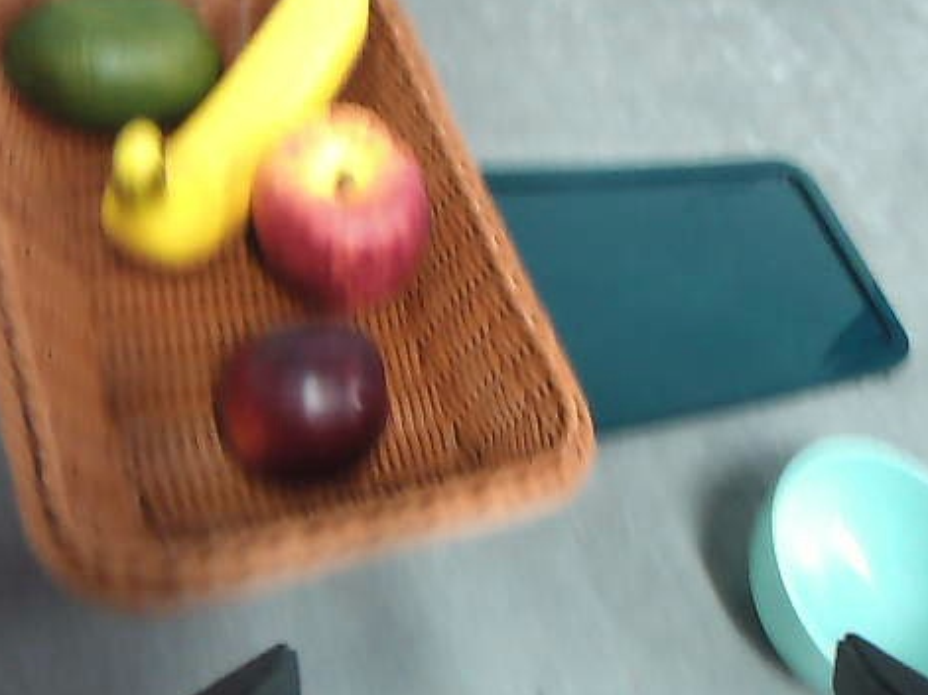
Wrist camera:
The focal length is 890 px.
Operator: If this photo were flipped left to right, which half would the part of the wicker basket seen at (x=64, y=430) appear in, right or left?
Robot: Right
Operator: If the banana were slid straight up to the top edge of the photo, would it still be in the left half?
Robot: Yes
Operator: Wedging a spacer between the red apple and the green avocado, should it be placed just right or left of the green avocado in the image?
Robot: Right
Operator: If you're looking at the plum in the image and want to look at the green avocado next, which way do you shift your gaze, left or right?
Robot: Left
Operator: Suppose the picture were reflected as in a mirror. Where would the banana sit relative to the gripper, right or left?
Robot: Right
